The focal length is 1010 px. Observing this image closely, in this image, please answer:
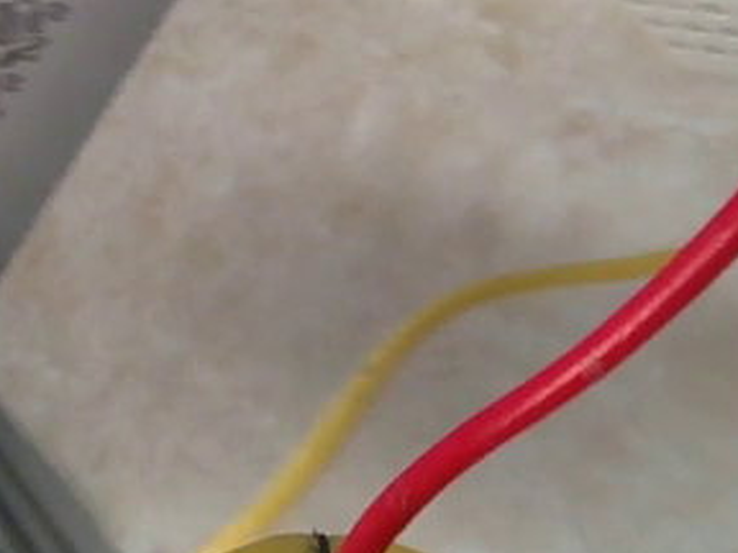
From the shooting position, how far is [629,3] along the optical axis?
341mm

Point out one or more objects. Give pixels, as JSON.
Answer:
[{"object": "red cable", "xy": [731, 224]}]

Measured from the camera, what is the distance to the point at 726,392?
1.067ft

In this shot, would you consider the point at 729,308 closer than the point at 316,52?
Yes

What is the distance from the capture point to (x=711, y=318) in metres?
0.34

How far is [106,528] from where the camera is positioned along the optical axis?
1.596 feet

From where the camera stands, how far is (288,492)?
42.3 cm

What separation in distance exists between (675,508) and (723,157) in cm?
12.4

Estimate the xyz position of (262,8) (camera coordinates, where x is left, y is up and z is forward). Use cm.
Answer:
(6.4, 16.2, 59.8)

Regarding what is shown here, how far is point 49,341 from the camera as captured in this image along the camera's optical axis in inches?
23.21

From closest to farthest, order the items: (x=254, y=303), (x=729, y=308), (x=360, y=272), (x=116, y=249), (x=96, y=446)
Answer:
(x=729, y=308) < (x=360, y=272) < (x=254, y=303) < (x=96, y=446) < (x=116, y=249)

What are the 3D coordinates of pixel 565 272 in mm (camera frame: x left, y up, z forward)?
(-73, 2, 382)

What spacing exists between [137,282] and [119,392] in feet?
0.22

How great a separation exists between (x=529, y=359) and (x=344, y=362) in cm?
9.1

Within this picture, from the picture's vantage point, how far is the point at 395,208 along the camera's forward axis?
0.45m

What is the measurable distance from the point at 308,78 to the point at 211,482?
219mm

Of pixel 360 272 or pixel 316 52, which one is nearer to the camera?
pixel 360 272

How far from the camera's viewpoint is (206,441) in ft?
1.53
